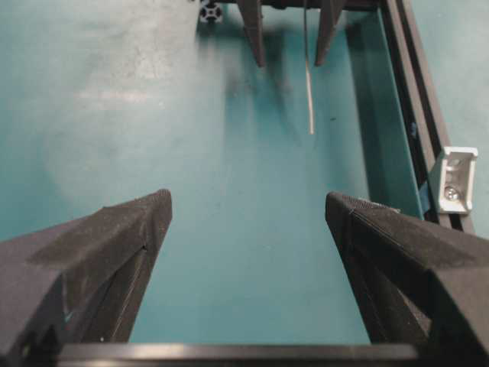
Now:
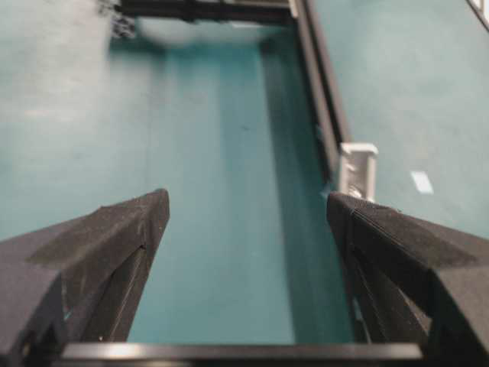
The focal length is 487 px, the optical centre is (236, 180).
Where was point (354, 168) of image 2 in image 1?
[452, 169]
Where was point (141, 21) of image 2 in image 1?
[228, 5]
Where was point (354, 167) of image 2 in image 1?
[452, 168]
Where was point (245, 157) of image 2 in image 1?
[333, 149]
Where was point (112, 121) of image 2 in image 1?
[201, 109]
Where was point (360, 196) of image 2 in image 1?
[456, 198]
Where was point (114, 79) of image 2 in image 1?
[201, 66]
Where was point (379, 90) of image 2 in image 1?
[471, 81]
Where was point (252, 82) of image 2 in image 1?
[339, 70]
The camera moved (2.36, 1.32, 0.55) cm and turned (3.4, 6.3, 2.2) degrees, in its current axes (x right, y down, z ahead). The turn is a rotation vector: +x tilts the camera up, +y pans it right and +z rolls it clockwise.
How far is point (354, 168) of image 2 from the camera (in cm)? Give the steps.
Same point in image 1: (452, 169)
Lens distortion: small
With the camera's turn undone = (452, 169) rotated by (-3.4, -6.3, -2.2) degrees = (391, 191)
Shift in x = 391 - 354 = 37 px
Pixels from centre = 391 - 236 = 155 px
Depth = (focal length * move right - pixels from centre * move ahead) / shift = (487 * 2.36 - 155 * 0.55) / 37 = (1149.32 - 85.25) / 37 = 1064.07 / 37 = 28.8 cm
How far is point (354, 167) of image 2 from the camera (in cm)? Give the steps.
Same point in image 1: (452, 168)
Lens distortion: small
With the camera's turn undone = (452, 168) rotated by (-3.4, -6.3, -2.2) degrees = (391, 190)
Shift in x = 391 - 354 = 37 px
Pixels from centre = 391 - 236 = 155 px
Depth = (focal length * move right - pixels from centre * move ahead) / shift = (487 * 2.36 - 155 * 0.55) / 37 = (1149.32 - 85.25) / 37 = 1064.07 / 37 = 28.8 cm
